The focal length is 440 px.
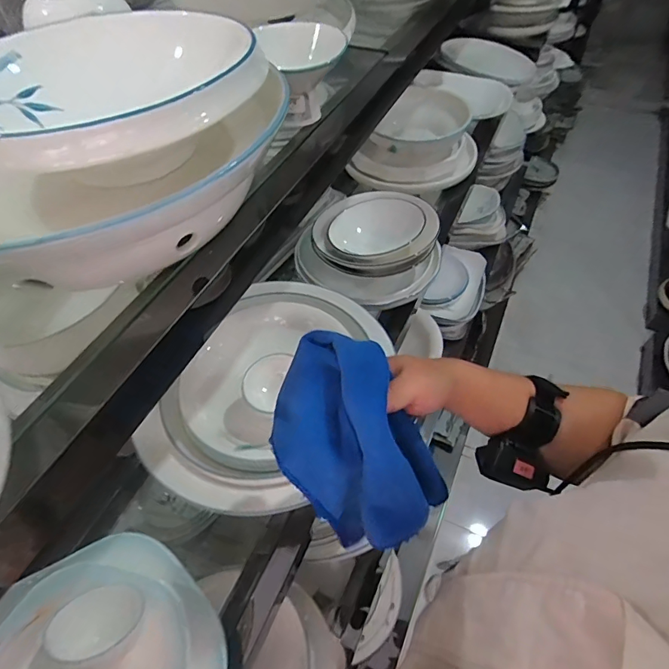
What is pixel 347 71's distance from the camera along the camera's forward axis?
70.5cm

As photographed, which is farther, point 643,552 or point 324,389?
point 324,389

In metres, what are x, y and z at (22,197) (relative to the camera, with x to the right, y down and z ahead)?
(-0.231, -0.102, 0.335)

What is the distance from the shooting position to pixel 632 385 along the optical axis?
195.3 centimetres

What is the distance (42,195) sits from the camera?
34.0 cm

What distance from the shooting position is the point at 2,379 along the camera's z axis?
2.075ft

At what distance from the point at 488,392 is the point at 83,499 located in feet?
1.955

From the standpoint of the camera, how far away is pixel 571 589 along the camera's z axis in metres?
0.223

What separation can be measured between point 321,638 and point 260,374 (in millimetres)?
449

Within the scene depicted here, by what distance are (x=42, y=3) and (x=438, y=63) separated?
1189mm

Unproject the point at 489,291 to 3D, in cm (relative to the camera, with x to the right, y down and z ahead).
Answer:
(54.9, -15.1, 156.6)

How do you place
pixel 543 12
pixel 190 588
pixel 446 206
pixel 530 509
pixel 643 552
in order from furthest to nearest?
pixel 543 12
pixel 446 206
pixel 190 588
pixel 530 509
pixel 643 552

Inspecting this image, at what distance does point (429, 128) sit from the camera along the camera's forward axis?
107.6 cm

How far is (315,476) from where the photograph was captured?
355mm

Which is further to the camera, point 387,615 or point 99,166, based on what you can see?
point 387,615

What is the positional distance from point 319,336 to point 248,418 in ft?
0.894

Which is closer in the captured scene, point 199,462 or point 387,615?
point 199,462

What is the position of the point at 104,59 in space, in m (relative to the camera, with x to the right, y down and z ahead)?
(-0.203, -0.242, 0.396)

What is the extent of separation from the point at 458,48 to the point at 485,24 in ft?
0.576

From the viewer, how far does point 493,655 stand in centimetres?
24.5

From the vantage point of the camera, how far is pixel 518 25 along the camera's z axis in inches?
56.55

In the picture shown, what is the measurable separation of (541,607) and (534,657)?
2.4cm

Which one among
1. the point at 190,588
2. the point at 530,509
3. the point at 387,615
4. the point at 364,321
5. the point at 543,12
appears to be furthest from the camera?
the point at 543,12
